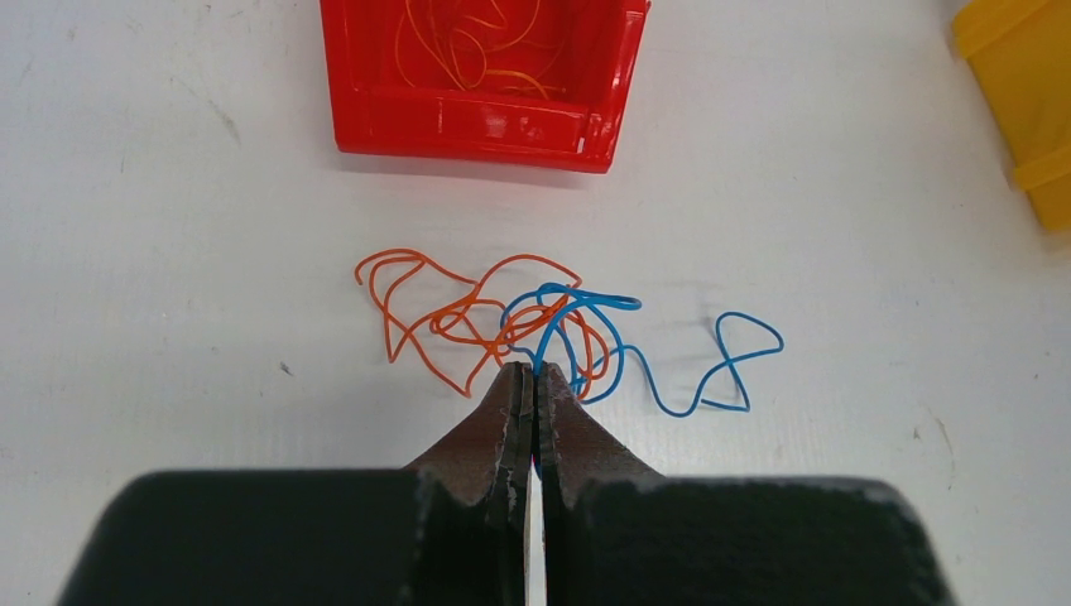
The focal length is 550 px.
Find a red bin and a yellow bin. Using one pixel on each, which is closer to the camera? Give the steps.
Red bin: at (533, 100), depth: about 23.1 cm
Yellow bin: at (1013, 32), depth: about 30.9 cm
Compare the depths: 23.1 < 30.9
Answer: red bin
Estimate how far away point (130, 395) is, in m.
0.225
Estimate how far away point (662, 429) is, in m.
0.257
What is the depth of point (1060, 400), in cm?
29.2
